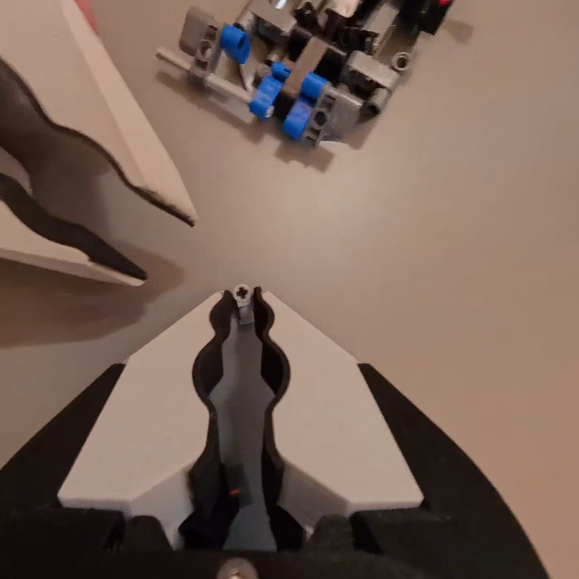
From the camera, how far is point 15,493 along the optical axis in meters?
0.054

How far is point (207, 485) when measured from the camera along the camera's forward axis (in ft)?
0.220

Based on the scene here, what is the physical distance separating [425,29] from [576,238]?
0.111 meters

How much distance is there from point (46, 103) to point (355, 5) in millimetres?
133

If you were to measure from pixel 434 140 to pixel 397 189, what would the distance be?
29 mm

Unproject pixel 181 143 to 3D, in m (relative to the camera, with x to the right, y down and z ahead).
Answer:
(-0.050, -0.063, 0.164)

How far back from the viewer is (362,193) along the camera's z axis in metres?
0.173

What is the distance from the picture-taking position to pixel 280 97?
6.31 inches

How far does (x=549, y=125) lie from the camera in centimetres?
19.3

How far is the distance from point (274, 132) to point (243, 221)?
43 mm

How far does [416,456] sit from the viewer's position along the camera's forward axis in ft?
0.236

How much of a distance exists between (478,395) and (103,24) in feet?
0.759

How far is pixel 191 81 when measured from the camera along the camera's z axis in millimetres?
169

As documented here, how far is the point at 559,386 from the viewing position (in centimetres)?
17.0

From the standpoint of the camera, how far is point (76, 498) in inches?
2.17

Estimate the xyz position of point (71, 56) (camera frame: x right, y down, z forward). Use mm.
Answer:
(-53, -55, 87)

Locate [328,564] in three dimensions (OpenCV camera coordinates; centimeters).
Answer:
(0.5, 3.9, 4.8)
